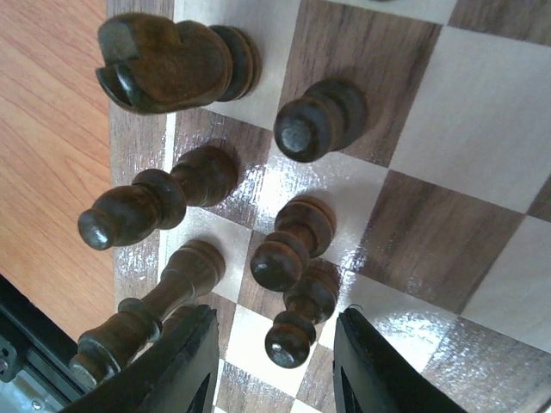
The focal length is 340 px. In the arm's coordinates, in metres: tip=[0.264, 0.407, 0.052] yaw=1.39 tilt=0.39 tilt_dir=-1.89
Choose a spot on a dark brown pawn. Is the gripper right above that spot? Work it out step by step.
Dark brown pawn: at (305, 224)
Spot straight below the gripper: (293, 302)
Error right in the image: about 0.006 m
Error up in the image: about 0.033 m
Image right, in the arm's axes = (cos(yaw), sin(yaw)) = (cos(1.39), sin(1.39)) = (0.180, 0.984)
Image up, in the arm's axes = (-sin(yaw), cos(yaw)) = (-0.984, 0.180)
Move = error right * image right + error up * image up = 0.006 * (0.180, 0.984) + 0.033 * (-0.984, 0.180) = (-0.031, 0.012) m
New position = tip + move = (0.264, 0.407) + (-0.031, 0.012) = (0.233, 0.419) m
Length of the move = sqrt((-0.031)^2 + 0.012^2) = 0.033 m
Lined up (within 0.02 m)? 0.033 >= 0.02, so no
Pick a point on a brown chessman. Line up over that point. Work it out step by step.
Brown chessman: at (165, 66)
Spot straight below the gripper: (293, 302)
Error right in the image: about -0.012 m
Error up in the image: about 0.068 m
Image right, in the arm's axes = (cos(yaw), sin(yaw)) = (cos(1.39), sin(1.39)) = (0.180, 0.984)
Image up, in the arm's axes = (-sin(yaw), cos(yaw)) = (-0.984, 0.180)
Move = error right * image right + error up * image up = -0.012 * (0.180, 0.984) + 0.068 * (-0.984, 0.180) = (-0.069, 0.000) m
New position = tip + move = (0.264, 0.407) + (-0.069, 0.000) = (0.195, 0.407) m
Length of the move = sqrt((-0.069)^2 + 0.000^2) = 0.069 m
Lined up already (within 0.02 m)? 0.069 >= 0.02, so no
